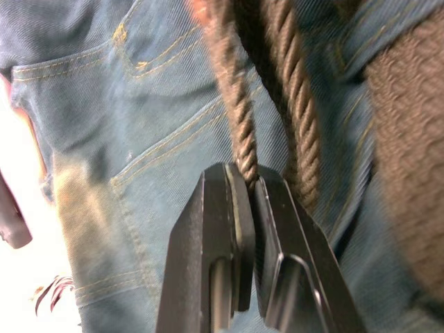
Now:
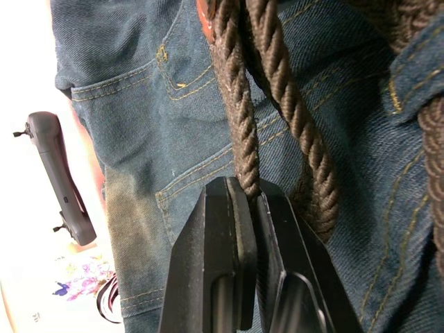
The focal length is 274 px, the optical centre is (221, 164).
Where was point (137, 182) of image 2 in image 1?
[91, 166]
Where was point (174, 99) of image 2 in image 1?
[135, 76]
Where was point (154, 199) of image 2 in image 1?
[109, 184]
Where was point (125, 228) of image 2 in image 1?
[78, 216]
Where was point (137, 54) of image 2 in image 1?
[90, 34]
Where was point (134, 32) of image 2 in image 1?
[87, 11]
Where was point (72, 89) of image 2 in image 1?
[15, 67]
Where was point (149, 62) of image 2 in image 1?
[105, 42]
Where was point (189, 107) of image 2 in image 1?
[151, 84]
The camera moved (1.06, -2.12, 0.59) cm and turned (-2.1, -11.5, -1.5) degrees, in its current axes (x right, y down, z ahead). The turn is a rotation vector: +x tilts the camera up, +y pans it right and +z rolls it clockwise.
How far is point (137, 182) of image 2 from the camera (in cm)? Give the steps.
In image 1: (91, 166)
Lens distortion: small
Corrected for the turn = (91, 166) rotated by (2.1, 11.5, 1.5) degrees = (153, 154)
Parallax in y = 154 - 182 = -28 px
Pixels from centre = 154 - 164 = -10 px
Depth = (focal length · move down - pixels from centre · move ahead) / parallax = (274 · (-2.12) - (-10) · 0.59) / (-28) = (-580.88 - (-5.9)) / (-28) = -574.98 / (-28) = 20.5 cm
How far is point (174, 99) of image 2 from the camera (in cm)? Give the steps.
In image 1: (135, 76)
Lens distortion: small
Corrected for the turn = (135, 76) rotated by (2.1, 11.5, 1.5) degrees = (194, 67)
Parallax in y = 67 - 99 = -32 px
Pixels from centre = 67 - 164 = -97 px
Depth = (focal length · move down - pixels from centre · move ahead) / parallax = (274 · (-2.12) - (-97) · 0.59) / (-32) = (-580.88 - (-57.23)) / (-32) = -523.65 / (-32) = 16.4 cm
